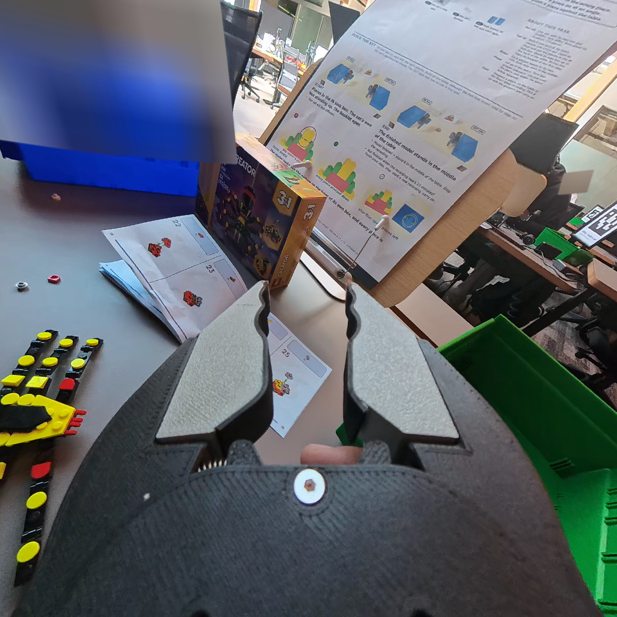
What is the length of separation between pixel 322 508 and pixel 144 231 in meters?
0.310

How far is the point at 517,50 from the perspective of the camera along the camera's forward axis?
0.301 metres

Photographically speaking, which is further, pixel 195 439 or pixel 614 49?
pixel 614 49

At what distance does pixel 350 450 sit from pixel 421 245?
0.267 meters

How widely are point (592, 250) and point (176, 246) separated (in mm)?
3592

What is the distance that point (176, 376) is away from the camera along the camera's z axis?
3.06 inches

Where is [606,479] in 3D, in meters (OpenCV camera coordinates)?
(0.335, 0.192, 0.291)

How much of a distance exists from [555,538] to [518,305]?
205.9 cm

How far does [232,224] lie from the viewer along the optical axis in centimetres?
36.6

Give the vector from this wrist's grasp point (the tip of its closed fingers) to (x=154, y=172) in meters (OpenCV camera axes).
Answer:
(-0.234, -0.192, 0.239)

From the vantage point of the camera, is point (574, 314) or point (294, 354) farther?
point (574, 314)

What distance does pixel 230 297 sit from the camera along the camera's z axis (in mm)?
310

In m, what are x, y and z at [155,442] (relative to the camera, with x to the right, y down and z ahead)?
(-0.036, 0.032, 0.061)

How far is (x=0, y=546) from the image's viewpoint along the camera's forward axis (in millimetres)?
141

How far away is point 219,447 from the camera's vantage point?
6.4 cm

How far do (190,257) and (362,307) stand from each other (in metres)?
0.247

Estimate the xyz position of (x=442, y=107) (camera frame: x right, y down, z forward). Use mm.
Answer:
(162, -244, 313)

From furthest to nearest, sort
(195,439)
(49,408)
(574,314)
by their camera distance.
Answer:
(574,314)
(49,408)
(195,439)

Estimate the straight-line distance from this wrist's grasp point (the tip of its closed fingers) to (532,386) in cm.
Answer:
37.7

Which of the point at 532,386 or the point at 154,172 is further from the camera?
the point at 154,172

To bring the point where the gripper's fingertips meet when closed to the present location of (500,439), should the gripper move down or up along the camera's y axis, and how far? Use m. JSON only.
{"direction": "down", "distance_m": 0.045}

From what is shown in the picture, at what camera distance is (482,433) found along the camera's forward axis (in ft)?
0.208

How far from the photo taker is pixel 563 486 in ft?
1.051

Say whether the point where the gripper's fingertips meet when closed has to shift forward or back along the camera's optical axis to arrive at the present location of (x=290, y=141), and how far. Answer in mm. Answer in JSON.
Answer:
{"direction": "forward", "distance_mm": 241}

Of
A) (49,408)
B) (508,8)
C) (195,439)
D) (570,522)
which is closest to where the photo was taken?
(195,439)

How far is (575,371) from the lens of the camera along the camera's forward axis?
186.9cm

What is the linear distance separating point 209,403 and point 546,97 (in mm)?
437
